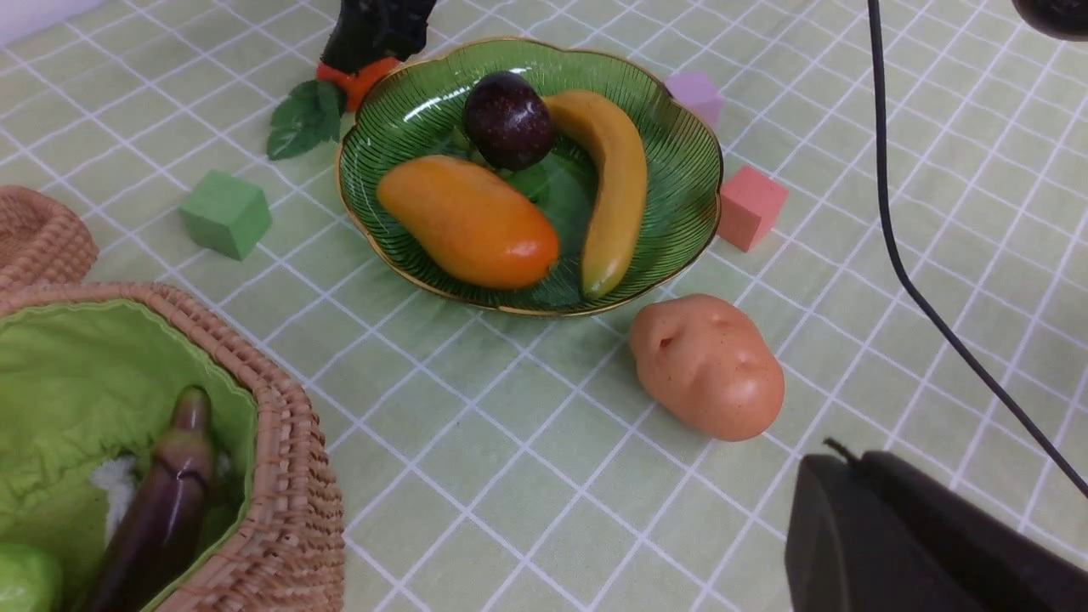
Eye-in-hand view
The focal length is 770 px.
The estimated depth of the plate located at 410,111 from the camera is 53.7 cm.
The true width of the plate located at 410,111 is 24.8 cm.
Relative to the camera, the eggplant located at 149,558 sits at a depth of 30.7 cm.
